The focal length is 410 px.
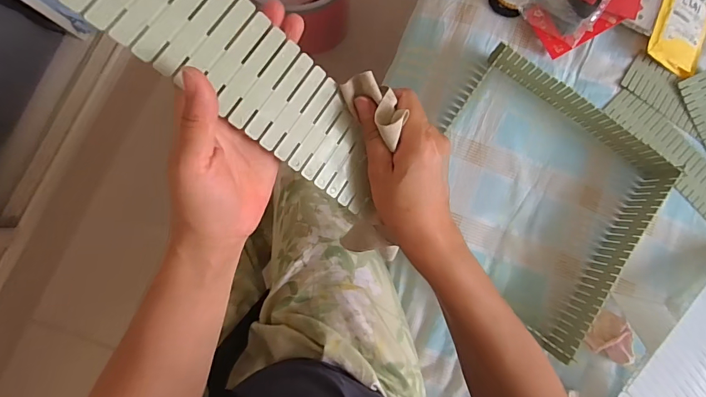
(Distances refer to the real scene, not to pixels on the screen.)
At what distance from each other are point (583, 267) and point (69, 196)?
1069 millimetres

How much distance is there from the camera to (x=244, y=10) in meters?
0.263

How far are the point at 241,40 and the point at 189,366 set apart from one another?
0.746 feet

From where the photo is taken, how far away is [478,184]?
22.78 inches

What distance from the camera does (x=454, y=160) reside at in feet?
1.912

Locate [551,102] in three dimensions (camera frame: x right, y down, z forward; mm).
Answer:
(301, -145, 578)

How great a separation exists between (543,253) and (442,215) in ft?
1.119

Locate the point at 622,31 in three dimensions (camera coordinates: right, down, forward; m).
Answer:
(0.411, -0.253, 0.560)

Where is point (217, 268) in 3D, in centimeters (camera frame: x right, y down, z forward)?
(-9.1, 4.8, 30.2)

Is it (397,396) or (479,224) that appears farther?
(479,224)

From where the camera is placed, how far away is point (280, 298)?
1.790ft

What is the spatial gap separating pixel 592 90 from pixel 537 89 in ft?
0.316

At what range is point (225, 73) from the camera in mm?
265

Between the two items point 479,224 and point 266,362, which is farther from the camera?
point 479,224

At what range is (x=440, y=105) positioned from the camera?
594 millimetres

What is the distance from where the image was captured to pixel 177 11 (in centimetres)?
24.6

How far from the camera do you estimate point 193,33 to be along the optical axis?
0.252 m

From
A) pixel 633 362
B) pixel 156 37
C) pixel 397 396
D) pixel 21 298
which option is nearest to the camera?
pixel 156 37

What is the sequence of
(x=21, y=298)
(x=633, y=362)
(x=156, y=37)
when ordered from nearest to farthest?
(x=156, y=37)
(x=633, y=362)
(x=21, y=298)

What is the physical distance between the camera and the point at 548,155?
0.579m

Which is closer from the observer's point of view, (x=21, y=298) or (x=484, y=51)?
(x=484, y=51)

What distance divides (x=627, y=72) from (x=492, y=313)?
49.9cm

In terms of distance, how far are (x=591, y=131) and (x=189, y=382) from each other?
58.1 centimetres
